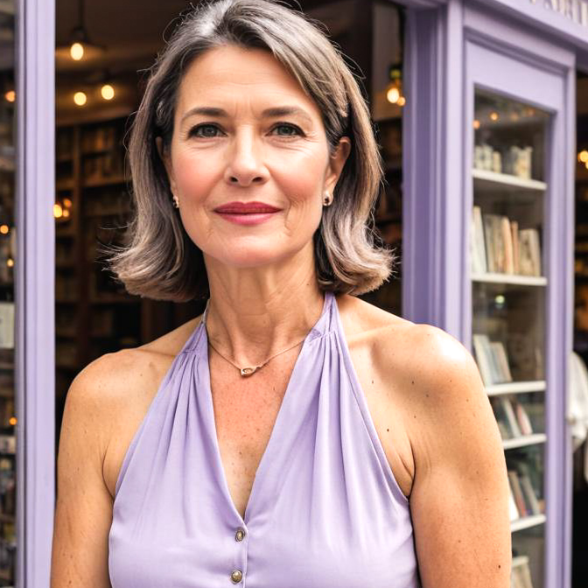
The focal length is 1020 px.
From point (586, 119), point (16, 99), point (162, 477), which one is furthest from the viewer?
point (586, 119)

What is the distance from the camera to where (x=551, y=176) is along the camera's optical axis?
15.4 ft

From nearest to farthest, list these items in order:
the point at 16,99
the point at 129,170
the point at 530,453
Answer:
the point at 129,170 → the point at 16,99 → the point at 530,453

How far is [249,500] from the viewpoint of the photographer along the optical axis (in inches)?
54.3

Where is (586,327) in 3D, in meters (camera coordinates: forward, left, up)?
(7.41, -2.11, -0.25)

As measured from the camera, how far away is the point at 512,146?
4508 mm

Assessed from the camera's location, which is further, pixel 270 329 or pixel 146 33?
pixel 146 33

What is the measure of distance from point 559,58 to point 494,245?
2.99 ft

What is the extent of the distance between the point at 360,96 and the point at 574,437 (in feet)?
14.5

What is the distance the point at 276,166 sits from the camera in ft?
4.67

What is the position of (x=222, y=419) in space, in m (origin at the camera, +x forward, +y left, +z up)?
(1.50, 0.11, -0.19)

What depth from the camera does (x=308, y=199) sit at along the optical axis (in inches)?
57.5

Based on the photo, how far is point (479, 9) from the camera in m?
4.11

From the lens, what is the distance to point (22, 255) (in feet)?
8.92

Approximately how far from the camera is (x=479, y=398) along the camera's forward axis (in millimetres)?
1424

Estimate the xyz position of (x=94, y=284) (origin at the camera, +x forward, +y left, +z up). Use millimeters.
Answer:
(9038, 1785, 82)

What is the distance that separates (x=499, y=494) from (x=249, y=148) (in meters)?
0.59

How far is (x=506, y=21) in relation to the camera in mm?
4275

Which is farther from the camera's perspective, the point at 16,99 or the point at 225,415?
the point at 16,99

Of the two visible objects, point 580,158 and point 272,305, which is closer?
point 272,305

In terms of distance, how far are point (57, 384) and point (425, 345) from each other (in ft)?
22.7

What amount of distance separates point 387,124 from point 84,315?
172 inches

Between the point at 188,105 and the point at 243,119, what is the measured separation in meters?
0.09
